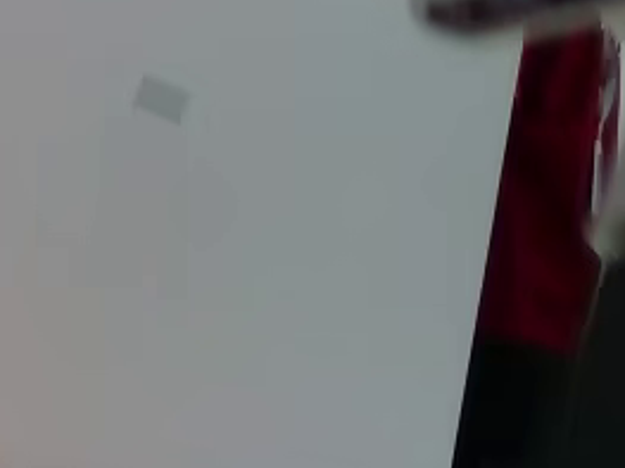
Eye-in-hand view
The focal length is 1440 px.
distance camera the surface at column 317, row 466
Give it in mm. Reply in plain English. 837 millimeters or so.
what is distance of the surface at column 112, row 70 to the camera
Give it in mm. Reply in plain English. That's 844 millimeters.
For this image, determine the depth of the surface at column 333, row 331. Give it in mm. Reply in plain English. That's 836 millimeters.
So how far away from us is the surface at column 229, row 20 in this picture, in mm? Reply in plain English. The surface at column 229, row 20 sits about 839 millimeters away.
what depth is the surface at column 424, row 198 at
Give it in mm. Reply in plain English. About 833 millimeters from the camera.
